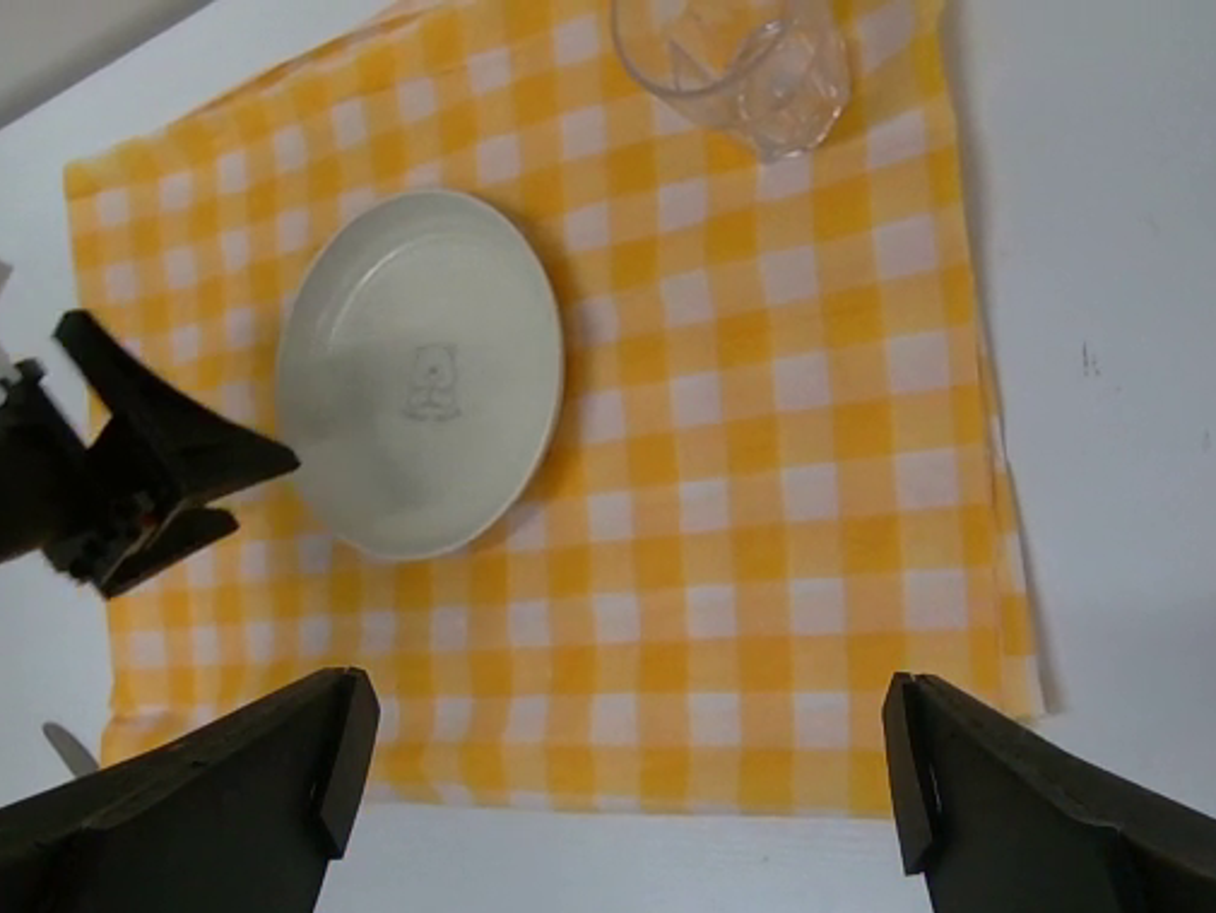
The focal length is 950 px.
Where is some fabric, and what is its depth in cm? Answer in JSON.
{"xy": [766, 519], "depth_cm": 43.4}
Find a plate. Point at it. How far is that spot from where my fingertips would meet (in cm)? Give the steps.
Where the fingertips would meet: pixel (624, 693), depth ≈ 14.9 cm
Plate: pixel (424, 355), depth ≈ 52.4 cm
Forward = object depth - fingertip depth = 52.4 - 14.9 = 37.5 cm
Right of the fingertips ≈ -12.6 cm
Down from the fingertips ≈ -13.9 cm
Straight-line distance = sqrt(forward^2 + right^2 + down^2) = sqrt(37.5^2 + (-12.6)^2 + (-13.9)^2) = 41.9 cm
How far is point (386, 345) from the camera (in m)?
0.538
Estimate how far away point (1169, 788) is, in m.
0.364
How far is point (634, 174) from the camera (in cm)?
46.6
